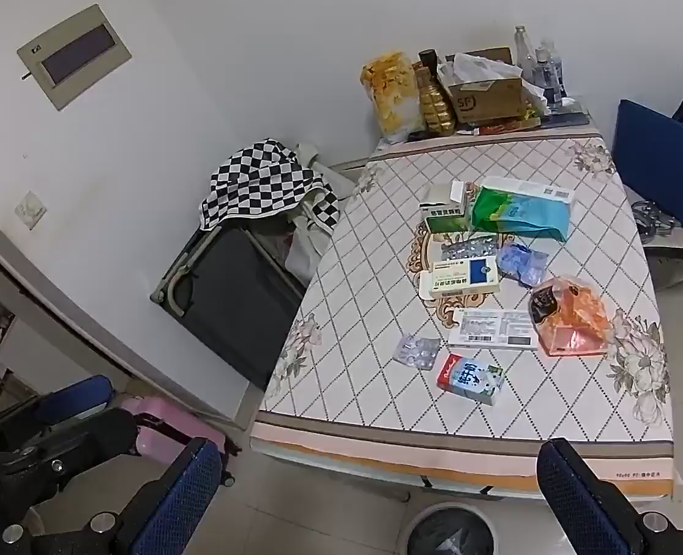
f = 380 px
How far is it from the white bin @ (450, 547) over to the point at (156, 456)? Tell me briefly.
Roughly 1038 mm in a straight line.
What is the depth value of the green-blue bag @ (520, 209)? Tell me briefly.
About 678 mm.
Please report the distance between the lens and the milk carton @ (470, 379). Tell me briefly.
It's 509 mm away.
I'm trying to tell which is farther from the camera, the white bin @ (450, 547) or the white slip @ (496, 333). Tell me briefly.
The white bin, I'd say.
Tell me: the orange wrapper @ (568, 315) or the blister pack @ (416, 353), which is nearer the camera? Tell me briefly.
It's the orange wrapper.
what is distance of the table @ (357, 309) to the camera
Tell me briefly.
Somewhere near 735 mm.
The point at (169, 300) closer than 1000 mm to the lens? True or false?
False
What depth does the camera see the point at (350, 175) at? Tell me briefly.
Depth: 1565 mm.
